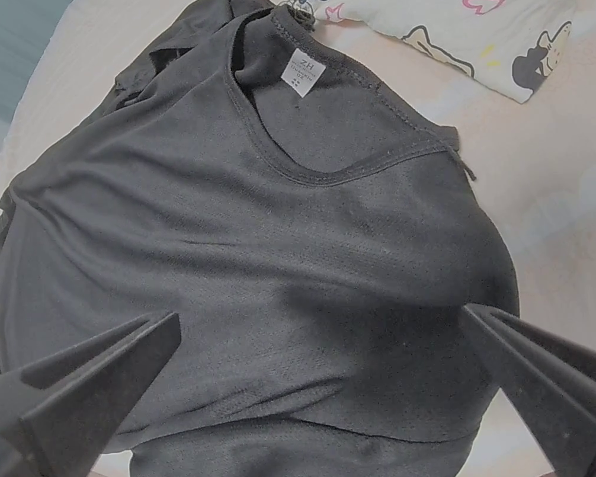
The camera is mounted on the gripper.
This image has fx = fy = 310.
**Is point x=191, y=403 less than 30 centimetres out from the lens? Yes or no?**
yes

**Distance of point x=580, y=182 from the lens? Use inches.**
about 3.9 inches

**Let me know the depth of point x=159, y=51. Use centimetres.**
about 22.6 centimetres

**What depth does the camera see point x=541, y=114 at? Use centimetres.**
about 10.9 centimetres

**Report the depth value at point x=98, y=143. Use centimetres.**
about 28.1 centimetres

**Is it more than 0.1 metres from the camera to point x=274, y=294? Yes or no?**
yes

